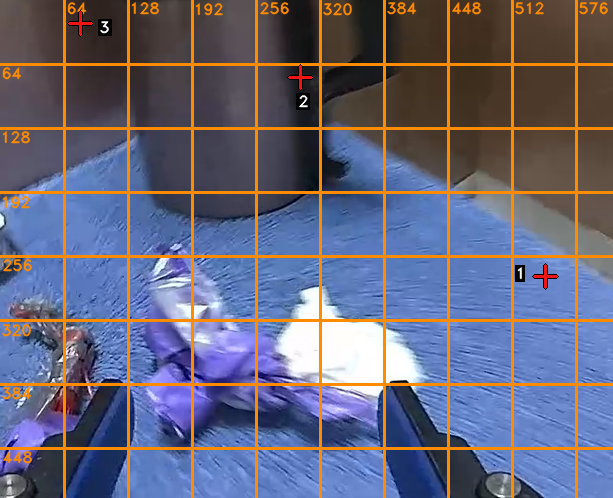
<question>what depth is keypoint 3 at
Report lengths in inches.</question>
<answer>Roughly 14.7 in.</answer>
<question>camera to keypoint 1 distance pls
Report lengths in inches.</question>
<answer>Around 11.6 in.</answer>
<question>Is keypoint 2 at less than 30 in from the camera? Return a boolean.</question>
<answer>True</answer>
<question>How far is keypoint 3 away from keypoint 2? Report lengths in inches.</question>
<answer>Just about 8.8 in.</answer>
